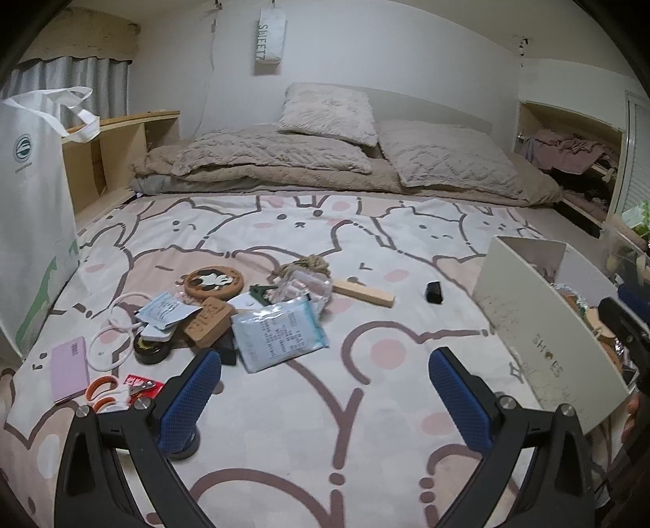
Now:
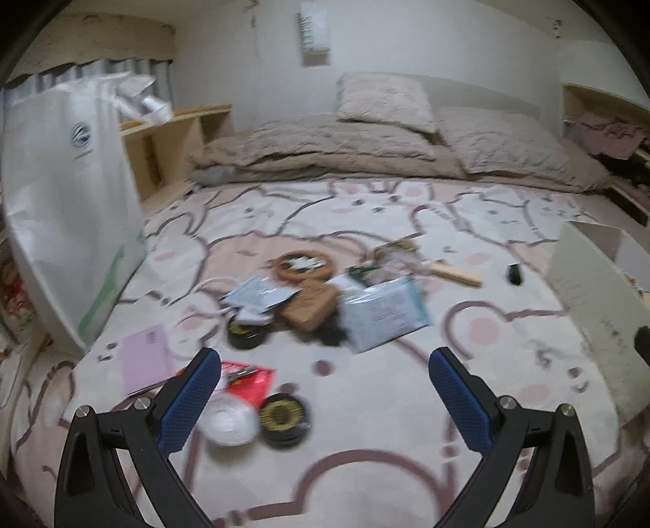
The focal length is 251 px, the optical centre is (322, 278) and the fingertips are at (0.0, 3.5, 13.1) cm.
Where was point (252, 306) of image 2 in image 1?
[156, 323]
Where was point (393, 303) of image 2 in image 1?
[288, 323]
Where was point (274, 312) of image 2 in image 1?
[174, 329]
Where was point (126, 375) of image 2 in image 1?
[54, 383]
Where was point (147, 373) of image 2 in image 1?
[71, 383]
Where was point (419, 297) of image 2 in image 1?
[318, 317]
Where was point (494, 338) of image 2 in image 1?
[400, 362]
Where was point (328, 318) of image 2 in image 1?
[221, 337]
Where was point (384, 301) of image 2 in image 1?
[277, 321]
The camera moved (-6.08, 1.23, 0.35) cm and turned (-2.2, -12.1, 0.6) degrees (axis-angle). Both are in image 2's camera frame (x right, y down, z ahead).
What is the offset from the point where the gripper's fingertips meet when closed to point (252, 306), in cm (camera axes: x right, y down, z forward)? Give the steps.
In image 1: (156, 323)
Lens distortion: too large to triangulate
Estimated depth ≈ 29.1 cm
Right of the camera ≈ -8.4 cm
Down from the camera ≈ 3.3 cm
Offset = (right, down, depth) − fingertips = (-8.4, 3.3, 29.1) − (0.0, 3.5, 13.1) = (-8.4, -0.2, 16.0) cm
Between the fingers? no
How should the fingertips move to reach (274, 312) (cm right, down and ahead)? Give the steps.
In image 1: (174, 329)
Lens distortion: too large to triangulate
Estimated depth ≈ 28.8 cm
Right of the camera ≈ -5.7 cm
Down from the camera ≈ 3.9 cm
Offset = (right, down, depth) − fingertips = (-5.7, 3.9, 28.8) − (0.0, 3.5, 13.1) = (-5.7, 0.4, 15.7) cm
Between the fingers? no
